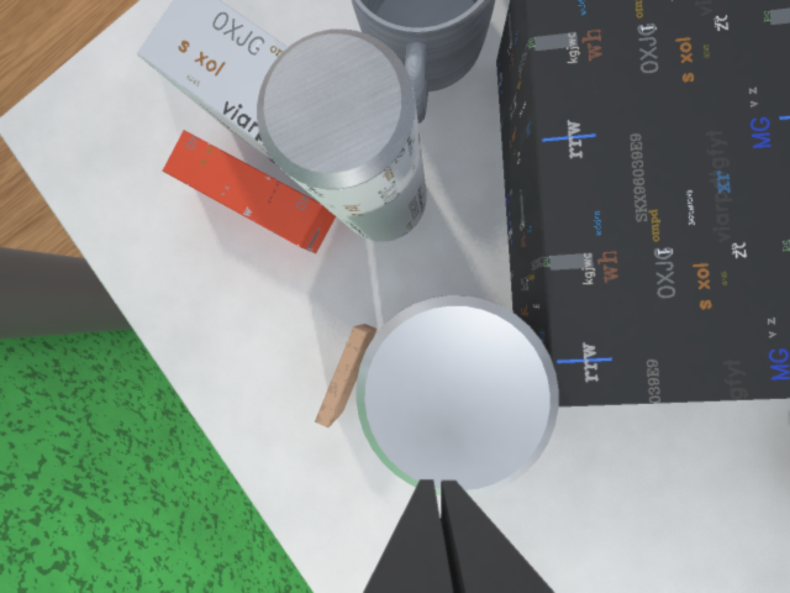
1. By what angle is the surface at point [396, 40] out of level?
around 90 deg
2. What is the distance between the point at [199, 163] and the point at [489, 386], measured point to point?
around 0.20 m
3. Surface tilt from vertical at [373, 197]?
around 0 deg
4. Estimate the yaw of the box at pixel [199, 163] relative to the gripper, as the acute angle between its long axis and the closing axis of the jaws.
around 29 deg
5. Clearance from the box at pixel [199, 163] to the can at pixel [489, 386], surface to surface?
around 0.07 m
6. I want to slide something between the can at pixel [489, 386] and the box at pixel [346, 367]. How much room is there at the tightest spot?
around 0.01 m
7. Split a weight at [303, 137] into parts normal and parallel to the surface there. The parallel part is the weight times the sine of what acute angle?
around 0 deg
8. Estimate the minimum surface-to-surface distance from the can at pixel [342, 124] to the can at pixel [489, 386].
around 0.04 m
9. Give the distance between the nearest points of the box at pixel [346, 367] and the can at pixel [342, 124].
around 0.05 m
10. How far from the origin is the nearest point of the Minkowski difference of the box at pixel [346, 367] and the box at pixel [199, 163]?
around 0.05 m
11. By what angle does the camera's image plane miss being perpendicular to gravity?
around 6 deg
